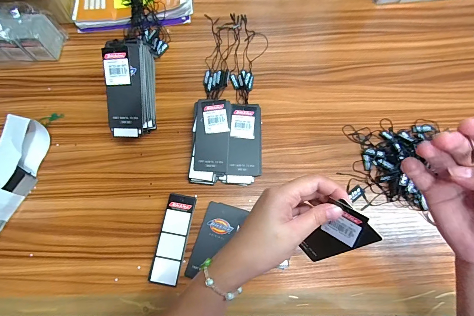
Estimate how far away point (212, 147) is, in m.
0.398
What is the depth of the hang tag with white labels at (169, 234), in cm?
38.4
